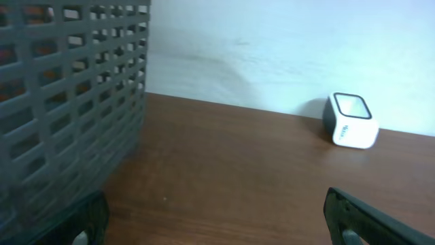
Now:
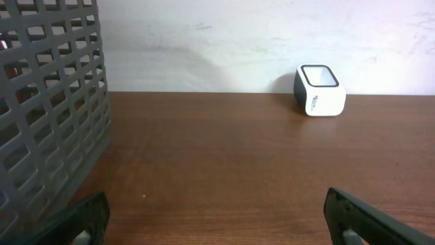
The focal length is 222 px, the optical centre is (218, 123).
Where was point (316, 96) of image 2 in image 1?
[346, 126]
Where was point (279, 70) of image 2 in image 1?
[310, 94]
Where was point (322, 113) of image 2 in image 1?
[350, 144]
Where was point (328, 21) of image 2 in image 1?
[368, 52]
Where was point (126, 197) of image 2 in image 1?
[147, 196]
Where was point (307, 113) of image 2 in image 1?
[334, 141]
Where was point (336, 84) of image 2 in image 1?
[369, 117]
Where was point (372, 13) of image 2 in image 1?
[417, 49]
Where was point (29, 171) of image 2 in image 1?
[71, 159]
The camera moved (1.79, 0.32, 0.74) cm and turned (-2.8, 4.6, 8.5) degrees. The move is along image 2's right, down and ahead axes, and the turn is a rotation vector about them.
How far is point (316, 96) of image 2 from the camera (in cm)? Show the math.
Same point in image 1: (346, 126)
Lens distortion: small
Corrected for the turn = (346, 126) rotated by (2.8, -4.6, -8.5) degrees = (322, 98)
Disparity in x = 322 - 316 = 6 px, too small to triangulate
Estimated depth ~ 48.6 cm
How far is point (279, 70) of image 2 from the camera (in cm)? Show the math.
Same point in image 1: (310, 94)
Lens distortion: small
Corrected for the turn = (310, 94) rotated by (2.8, -4.6, -8.5) degrees = (285, 72)
Disparity in x = 285 - 279 = 6 px, too small to triangulate
Estimated depth ~ 59.9 cm
